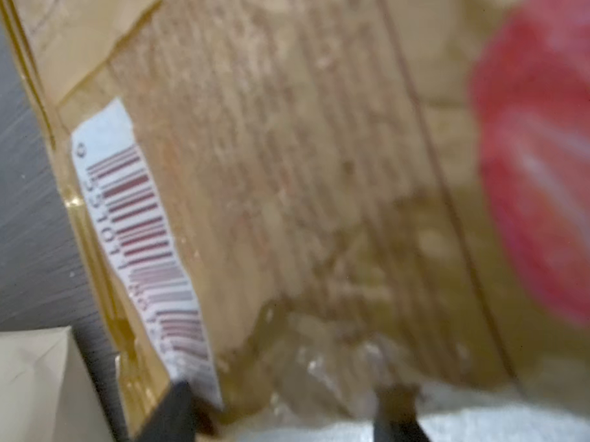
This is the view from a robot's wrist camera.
In camera coordinates, the surface at (160, 307) has a depth of 11.1 cm.
The distance separating the surface at (160, 307) and the surface at (93, 162) is roughly 4.0 cm.
For the surface at (530, 426) versus the surface at (30, 241), closer to the camera is the surface at (530, 426).
Measured in 3D, the distance from the surface at (541, 433) to the surface at (177, 299) is 9.1 cm.
The camera sees the surface at (93, 162) at a depth of 11.5 cm.
The range from the camera to the surface at (175, 356) is 11.0 cm.
The scene depth at the surface at (541, 433) is 11.0 cm.
